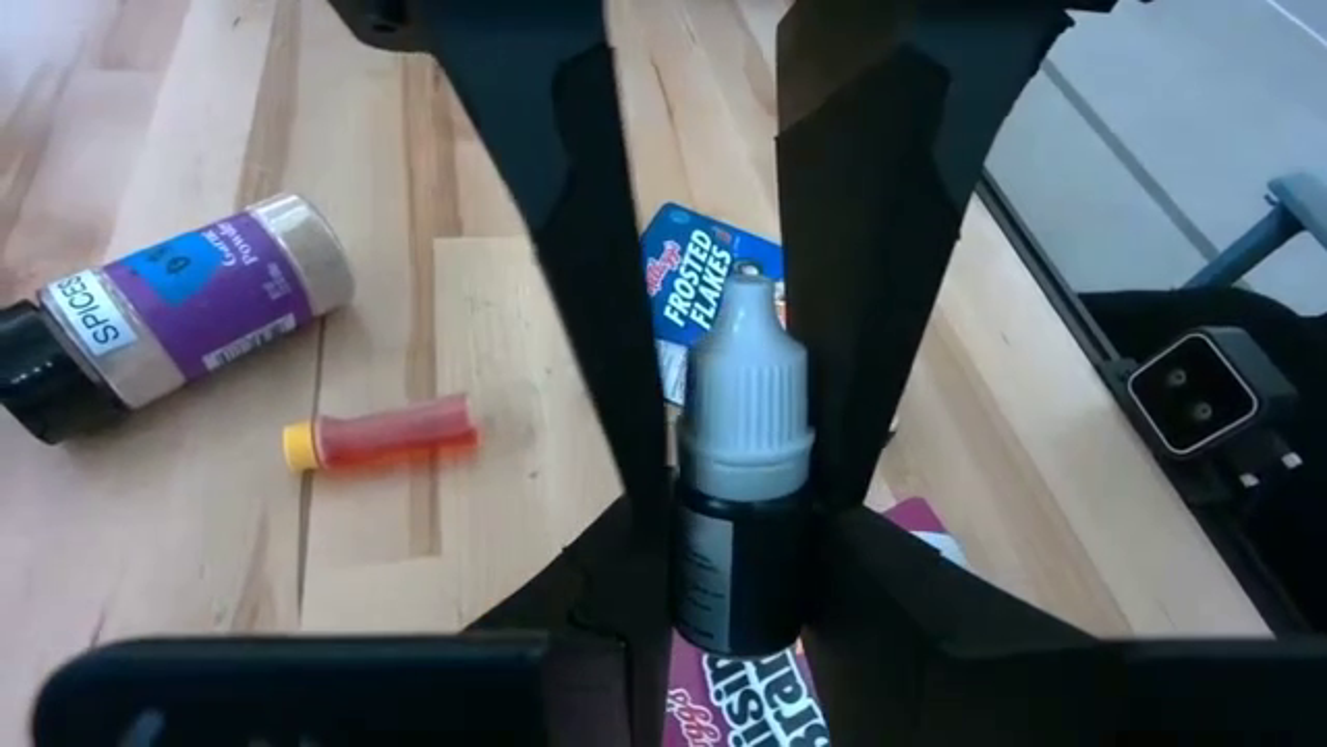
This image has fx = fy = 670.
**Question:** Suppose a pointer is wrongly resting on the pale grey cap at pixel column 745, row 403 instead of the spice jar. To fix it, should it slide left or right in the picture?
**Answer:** left

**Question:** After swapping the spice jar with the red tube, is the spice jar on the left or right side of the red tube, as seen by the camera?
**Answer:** right

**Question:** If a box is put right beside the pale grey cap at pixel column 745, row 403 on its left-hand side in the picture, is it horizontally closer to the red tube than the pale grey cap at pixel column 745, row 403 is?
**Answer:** yes

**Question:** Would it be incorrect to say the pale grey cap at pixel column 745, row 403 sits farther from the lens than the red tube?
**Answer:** yes

